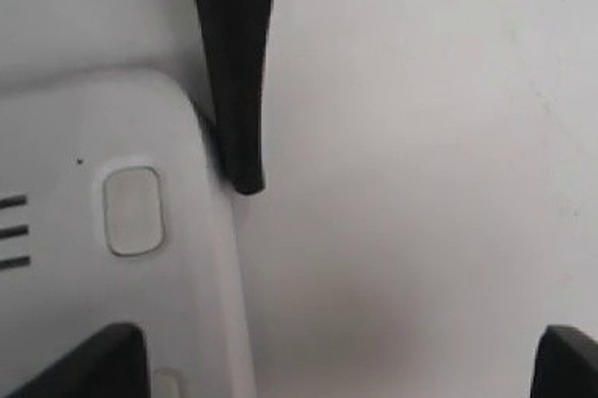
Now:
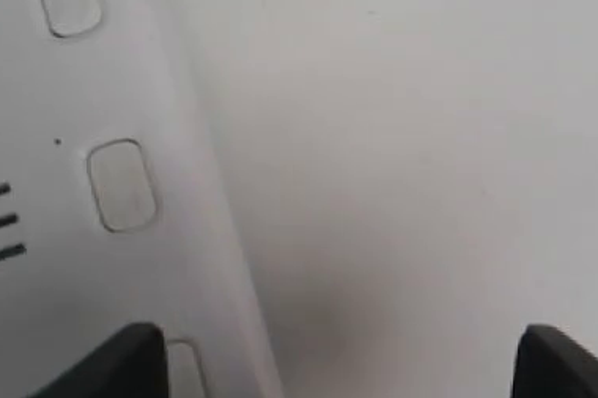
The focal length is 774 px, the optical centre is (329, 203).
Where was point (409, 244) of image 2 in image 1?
out of view
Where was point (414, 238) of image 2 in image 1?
out of view
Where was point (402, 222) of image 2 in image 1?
out of view
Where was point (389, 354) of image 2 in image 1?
out of view
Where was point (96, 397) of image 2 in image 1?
on the gripper
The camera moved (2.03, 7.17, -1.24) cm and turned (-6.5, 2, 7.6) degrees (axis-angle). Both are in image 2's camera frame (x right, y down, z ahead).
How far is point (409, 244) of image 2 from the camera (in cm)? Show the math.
Match in image 1: out of view, so can't triangulate
Estimated depth ≈ 17.5 cm
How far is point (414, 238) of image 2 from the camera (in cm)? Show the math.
Match in image 1: out of view, so can't triangulate
Estimated depth ≈ 17.5 cm
